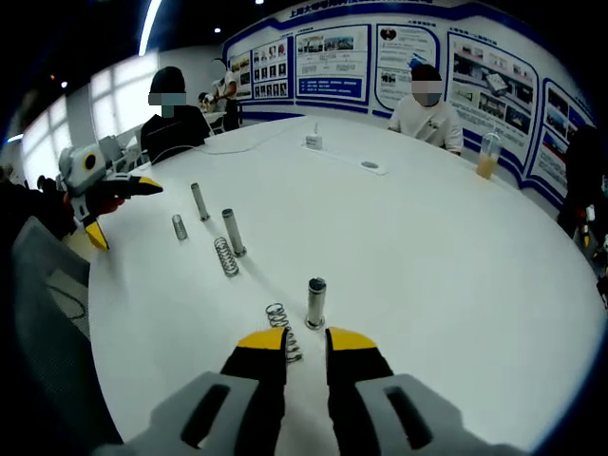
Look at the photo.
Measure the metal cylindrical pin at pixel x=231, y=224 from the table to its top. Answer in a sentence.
In this pose, the height of the metal cylindrical pin at pixel x=231, y=224 is 57 mm.
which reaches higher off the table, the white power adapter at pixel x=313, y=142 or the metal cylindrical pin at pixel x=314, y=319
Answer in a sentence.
The one that's taller is the metal cylindrical pin.
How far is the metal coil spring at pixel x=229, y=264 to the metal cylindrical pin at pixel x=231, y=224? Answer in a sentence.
In the real scene, the metal coil spring at pixel x=229, y=264 and the metal cylindrical pin at pixel x=231, y=224 are separated by 46 mm, point to point.
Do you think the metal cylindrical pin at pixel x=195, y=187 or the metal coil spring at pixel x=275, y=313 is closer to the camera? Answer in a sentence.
In this photo, of the metal cylindrical pin at pixel x=195, y=187 and the metal coil spring at pixel x=275, y=313, the one closer to the camera is the metal coil spring.
